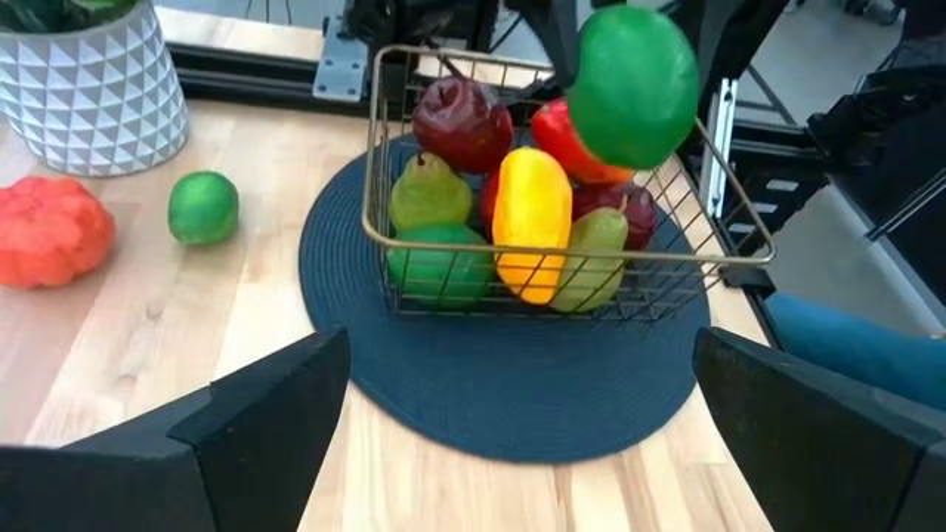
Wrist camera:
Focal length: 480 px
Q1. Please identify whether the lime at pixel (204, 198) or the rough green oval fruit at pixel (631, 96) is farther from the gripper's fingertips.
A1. the lime

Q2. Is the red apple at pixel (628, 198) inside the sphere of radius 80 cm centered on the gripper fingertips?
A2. yes

